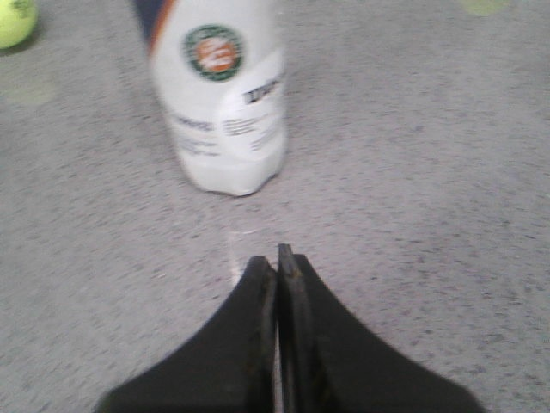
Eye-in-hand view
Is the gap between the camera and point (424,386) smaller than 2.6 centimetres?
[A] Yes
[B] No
B
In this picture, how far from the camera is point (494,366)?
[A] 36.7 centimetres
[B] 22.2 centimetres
B
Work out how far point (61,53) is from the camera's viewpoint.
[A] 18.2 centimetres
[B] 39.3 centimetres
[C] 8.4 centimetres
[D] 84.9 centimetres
B
